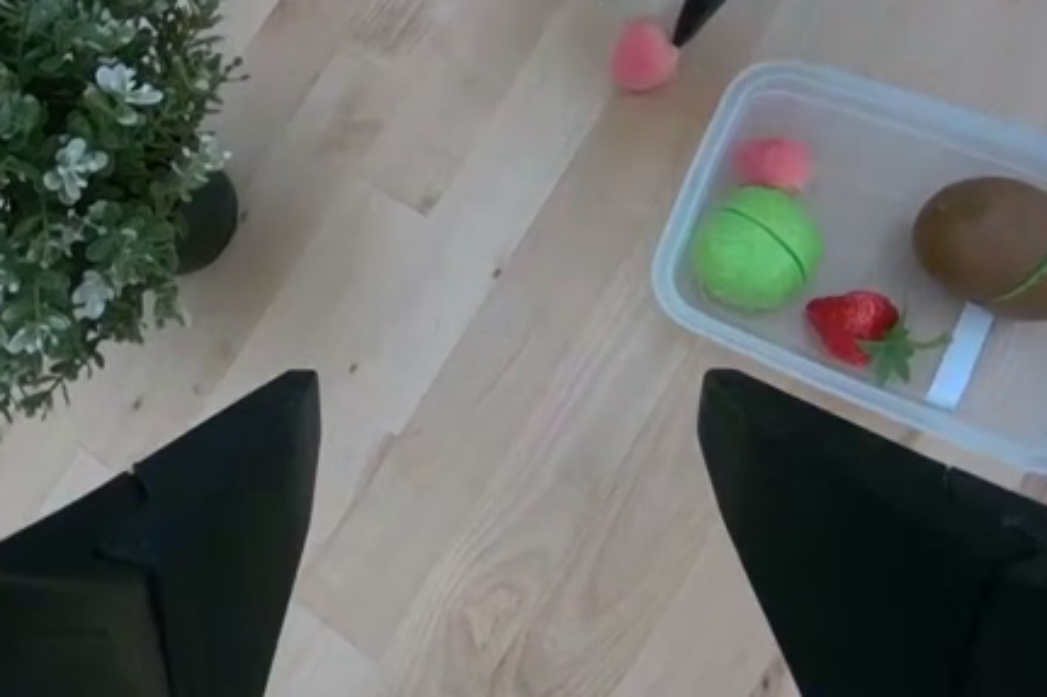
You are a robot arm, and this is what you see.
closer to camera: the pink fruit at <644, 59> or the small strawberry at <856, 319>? The small strawberry.
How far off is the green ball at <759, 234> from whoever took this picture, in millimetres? Roughly 323 millimetres.
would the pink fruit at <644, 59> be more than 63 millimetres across Nope.
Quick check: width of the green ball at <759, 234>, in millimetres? Roughly 51 millimetres.
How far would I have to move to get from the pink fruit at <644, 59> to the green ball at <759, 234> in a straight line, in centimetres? Roughly 10.8 centimetres.
